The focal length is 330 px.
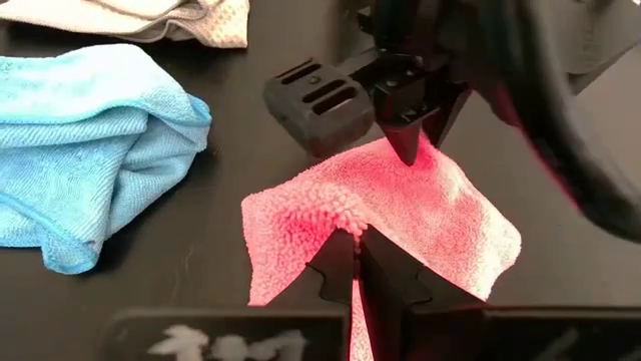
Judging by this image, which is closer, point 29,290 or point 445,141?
point 29,290

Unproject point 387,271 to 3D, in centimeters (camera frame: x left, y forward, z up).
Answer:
(-1.4, 7.1, -2.0)

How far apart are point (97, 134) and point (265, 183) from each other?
11.1 centimetres

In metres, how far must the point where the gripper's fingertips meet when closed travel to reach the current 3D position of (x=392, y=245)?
0.024

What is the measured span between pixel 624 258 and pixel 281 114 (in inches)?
11.74

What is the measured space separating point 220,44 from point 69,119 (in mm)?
141

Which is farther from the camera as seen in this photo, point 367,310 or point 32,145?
point 32,145

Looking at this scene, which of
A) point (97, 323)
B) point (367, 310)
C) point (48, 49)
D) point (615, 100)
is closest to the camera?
point (367, 310)

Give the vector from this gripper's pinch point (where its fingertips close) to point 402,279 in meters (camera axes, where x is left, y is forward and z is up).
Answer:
(-0.006, -0.042, -0.002)

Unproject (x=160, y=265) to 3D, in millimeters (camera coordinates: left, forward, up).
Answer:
(105, 210, -54)

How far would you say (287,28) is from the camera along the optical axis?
1.054 feet

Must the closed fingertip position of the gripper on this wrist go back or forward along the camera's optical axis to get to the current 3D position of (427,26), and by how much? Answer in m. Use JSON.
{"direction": "forward", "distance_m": 0.032}

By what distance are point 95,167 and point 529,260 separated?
310mm

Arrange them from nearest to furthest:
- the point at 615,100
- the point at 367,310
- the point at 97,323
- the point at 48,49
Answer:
the point at 367,310 < the point at 97,323 < the point at 48,49 < the point at 615,100

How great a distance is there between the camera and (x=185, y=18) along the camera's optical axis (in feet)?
0.853

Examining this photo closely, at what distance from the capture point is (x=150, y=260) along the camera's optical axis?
0.210 meters

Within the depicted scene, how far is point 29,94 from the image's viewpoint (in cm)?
19.6

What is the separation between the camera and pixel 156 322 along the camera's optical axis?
3.4 centimetres

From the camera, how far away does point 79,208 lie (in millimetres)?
190

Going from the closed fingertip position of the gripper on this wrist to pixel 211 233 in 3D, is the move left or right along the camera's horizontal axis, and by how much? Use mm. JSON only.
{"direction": "left", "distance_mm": 87}

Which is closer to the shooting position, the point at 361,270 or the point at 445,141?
the point at 361,270

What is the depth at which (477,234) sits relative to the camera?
8.51 inches

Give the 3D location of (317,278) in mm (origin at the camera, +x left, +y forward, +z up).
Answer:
(1, 67, -20)

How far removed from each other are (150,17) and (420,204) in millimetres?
262

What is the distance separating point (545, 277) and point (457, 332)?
0.836 feet

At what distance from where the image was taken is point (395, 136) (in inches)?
7.45

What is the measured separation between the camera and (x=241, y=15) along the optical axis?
0.296m
